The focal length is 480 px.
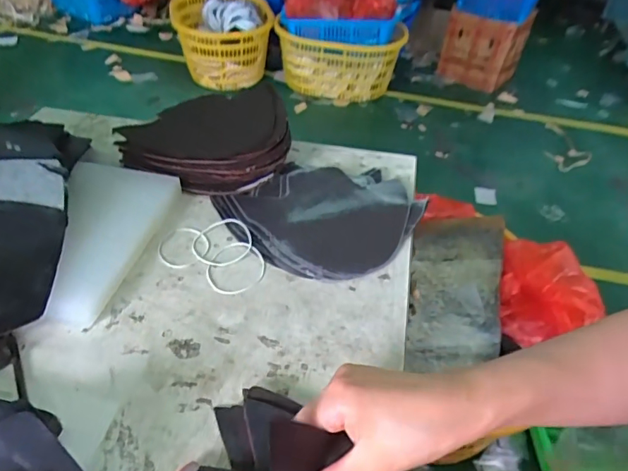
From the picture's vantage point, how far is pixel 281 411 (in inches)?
13.84

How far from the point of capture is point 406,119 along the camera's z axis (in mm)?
2517

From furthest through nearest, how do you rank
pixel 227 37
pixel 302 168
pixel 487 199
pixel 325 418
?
pixel 227 37, pixel 487 199, pixel 302 168, pixel 325 418

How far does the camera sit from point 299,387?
1.254 feet

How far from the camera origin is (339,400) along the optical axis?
28.9 centimetres

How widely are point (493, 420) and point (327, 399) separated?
4.08 inches

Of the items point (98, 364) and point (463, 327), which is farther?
point (463, 327)

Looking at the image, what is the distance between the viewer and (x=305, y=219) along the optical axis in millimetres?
517

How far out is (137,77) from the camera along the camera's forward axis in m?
2.673

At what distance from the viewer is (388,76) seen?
2.526m

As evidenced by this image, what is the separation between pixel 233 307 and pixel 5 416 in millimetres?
197

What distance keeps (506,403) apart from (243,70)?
235.2cm

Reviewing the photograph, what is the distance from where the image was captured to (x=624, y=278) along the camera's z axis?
63.03 inches

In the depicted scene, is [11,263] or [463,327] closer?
[11,263]

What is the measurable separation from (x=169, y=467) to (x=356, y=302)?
8.21 inches

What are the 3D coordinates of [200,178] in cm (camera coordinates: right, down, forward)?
(-13.2, -6.6, 55.1)

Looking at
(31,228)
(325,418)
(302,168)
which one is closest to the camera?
(325,418)

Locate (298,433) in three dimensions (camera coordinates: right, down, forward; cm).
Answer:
(-0.9, 11.6, 28.0)

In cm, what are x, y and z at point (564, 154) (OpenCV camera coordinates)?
(122.4, -39.9, 233.0)

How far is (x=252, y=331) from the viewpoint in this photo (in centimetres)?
42.4

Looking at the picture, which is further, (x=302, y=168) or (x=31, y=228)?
(x=302, y=168)

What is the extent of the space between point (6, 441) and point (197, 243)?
0.258 m

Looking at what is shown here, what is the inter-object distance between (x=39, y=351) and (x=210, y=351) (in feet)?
0.466
